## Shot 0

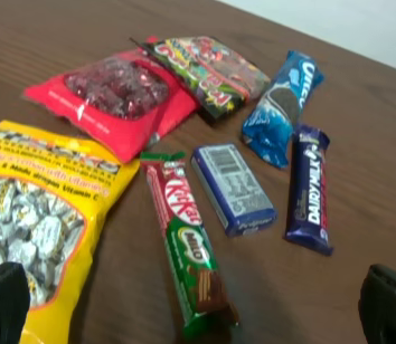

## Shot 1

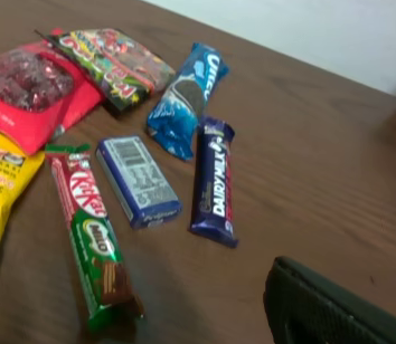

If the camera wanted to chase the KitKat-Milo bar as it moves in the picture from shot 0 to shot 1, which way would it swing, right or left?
left

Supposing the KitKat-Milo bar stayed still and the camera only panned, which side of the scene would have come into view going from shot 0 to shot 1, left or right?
right

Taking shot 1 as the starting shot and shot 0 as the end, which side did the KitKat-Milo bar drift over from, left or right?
left

